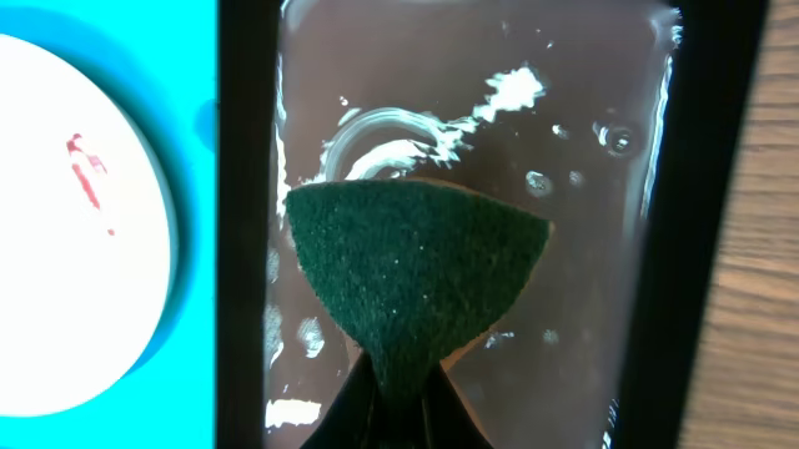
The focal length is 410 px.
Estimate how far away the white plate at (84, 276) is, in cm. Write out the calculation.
True span ≈ 16.5 cm
Opposite edges: (87, 79), (87, 400)
Span in the image = 400 − 79 = 321 px
Depth = focal length × true span ÷ span in the image = 410 × 16.5 ÷ 321 = 21.1 cm
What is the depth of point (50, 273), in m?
0.212
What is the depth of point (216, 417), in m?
0.174
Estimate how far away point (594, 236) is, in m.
0.182
